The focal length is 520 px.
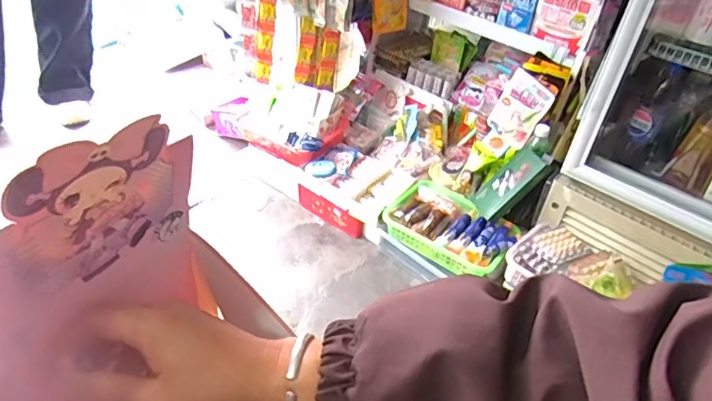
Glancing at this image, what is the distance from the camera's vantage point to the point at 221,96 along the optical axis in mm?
1809

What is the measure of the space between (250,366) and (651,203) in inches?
37.22

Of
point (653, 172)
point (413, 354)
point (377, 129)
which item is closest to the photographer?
point (413, 354)

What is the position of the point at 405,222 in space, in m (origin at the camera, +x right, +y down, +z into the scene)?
(0.112, 0.050, 1.173)

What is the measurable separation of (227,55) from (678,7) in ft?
5.260

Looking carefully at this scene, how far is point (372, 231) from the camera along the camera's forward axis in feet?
4.048

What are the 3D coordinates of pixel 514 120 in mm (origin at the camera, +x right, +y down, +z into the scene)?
(372, -187, 1223)

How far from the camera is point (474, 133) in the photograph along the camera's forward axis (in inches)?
53.59

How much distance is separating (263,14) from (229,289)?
1015 millimetres

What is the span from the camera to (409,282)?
121.1 cm

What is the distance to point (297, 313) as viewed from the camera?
112.5 centimetres

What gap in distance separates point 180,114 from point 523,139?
4.070 ft

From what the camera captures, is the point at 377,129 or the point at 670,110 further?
the point at 377,129

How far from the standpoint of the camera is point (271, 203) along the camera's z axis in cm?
136.6

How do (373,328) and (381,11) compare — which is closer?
(373,328)

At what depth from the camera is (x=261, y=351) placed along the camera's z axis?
1.091ft

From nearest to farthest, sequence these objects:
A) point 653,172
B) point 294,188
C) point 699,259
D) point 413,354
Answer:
point 413,354
point 699,259
point 653,172
point 294,188

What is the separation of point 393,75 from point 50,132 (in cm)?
119.4

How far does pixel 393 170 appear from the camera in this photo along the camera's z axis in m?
1.318

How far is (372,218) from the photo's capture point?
1.203 metres

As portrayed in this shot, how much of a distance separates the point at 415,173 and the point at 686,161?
0.580 m

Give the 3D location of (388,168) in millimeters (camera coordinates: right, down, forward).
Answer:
(82, -80, 1319)

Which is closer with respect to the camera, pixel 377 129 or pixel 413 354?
pixel 413 354
